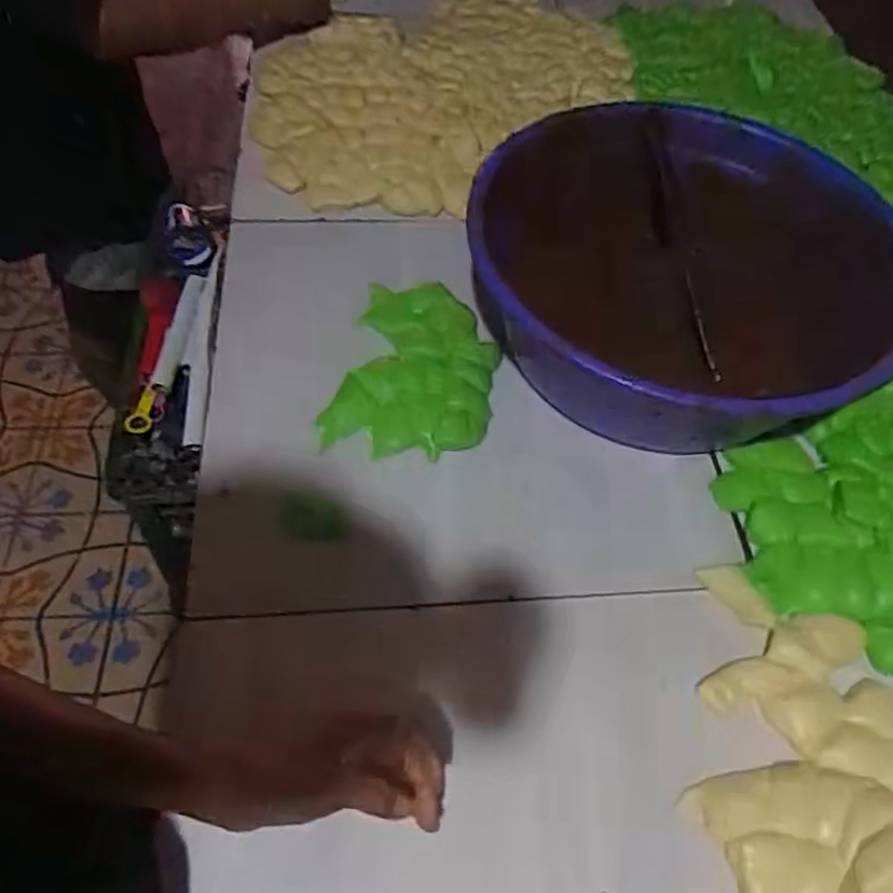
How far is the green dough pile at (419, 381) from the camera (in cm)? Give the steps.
Edges: (317, 417), (491, 417)
Real span ~ 18.1 cm
Apparent span = 491 - 317 = 174 px
Focal length ~ 710 px
Distance from the camera = focal length * real span / apparent span = 710 * 18.1 / 174 = 73.9 cm
